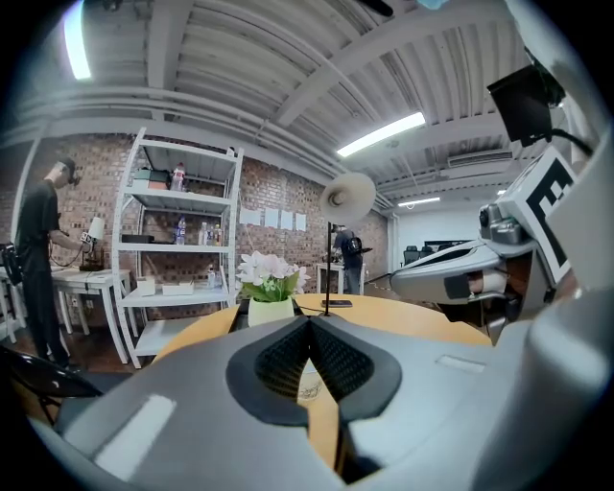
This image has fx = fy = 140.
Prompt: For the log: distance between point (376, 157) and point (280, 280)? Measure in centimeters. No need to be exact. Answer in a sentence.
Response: Point (376, 157) and point (280, 280) sit about 283 cm from each other.

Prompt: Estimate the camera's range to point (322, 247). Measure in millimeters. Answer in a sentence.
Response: The camera is separated from point (322, 247) by 2763 mm.

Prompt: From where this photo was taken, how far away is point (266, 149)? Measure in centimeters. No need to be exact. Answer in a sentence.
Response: The estimated depth of point (266, 149) from the camera is 200 cm.

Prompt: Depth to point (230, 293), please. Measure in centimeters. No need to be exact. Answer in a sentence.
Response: The camera sees point (230, 293) at a depth of 114 cm.

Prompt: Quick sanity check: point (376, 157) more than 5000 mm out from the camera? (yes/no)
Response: No.

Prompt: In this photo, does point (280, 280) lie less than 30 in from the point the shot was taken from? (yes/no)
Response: Yes.

